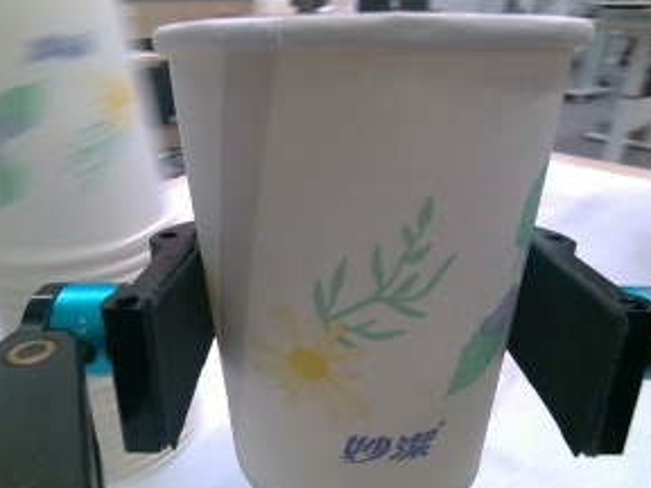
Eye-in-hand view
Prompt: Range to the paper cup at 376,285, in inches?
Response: 2.7 in

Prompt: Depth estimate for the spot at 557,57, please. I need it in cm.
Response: 6.5 cm

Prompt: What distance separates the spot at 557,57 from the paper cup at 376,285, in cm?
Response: 3.8 cm

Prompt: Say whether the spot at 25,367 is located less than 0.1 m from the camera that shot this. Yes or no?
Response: yes

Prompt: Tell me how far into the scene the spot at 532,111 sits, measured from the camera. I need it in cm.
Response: 6.7 cm

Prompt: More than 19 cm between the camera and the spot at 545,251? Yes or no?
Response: no

